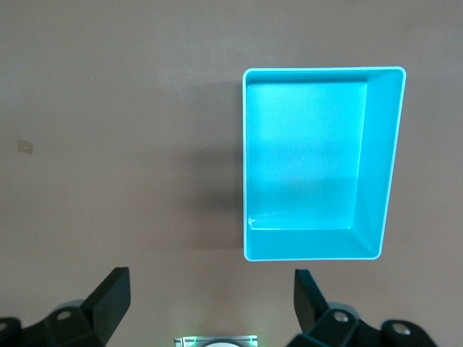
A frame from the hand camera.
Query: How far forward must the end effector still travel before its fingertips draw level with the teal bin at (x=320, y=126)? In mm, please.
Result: 377
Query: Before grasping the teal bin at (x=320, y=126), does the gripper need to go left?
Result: no
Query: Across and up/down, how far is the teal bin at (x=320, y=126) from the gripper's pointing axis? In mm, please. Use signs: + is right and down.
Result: (180, -107)
